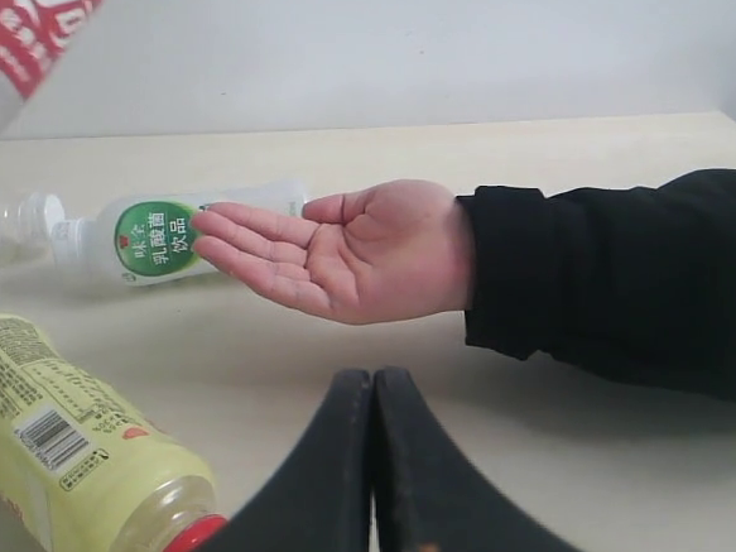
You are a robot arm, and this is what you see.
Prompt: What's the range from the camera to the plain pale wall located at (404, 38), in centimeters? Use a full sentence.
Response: The camera is separated from the plain pale wall located at (404, 38) by 61.7 centimeters.

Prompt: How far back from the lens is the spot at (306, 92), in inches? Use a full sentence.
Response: In camera coordinates, the spot at (306, 92) has a depth of 25.6 inches.

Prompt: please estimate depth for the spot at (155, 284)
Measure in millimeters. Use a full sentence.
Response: In camera coordinates, the spot at (155, 284) has a depth of 455 millimeters.

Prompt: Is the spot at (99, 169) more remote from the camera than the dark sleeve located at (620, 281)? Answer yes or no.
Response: Yes

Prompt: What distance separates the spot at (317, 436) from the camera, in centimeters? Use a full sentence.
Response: The depth of the spot at (317, 436) is 9.2 centimeters.

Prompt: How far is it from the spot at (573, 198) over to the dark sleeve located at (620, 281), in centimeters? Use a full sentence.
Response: The Euclidean distance from the spot at (573, 198) to the dark sleeve located at (620, 281) measures 4.8 centimeters.

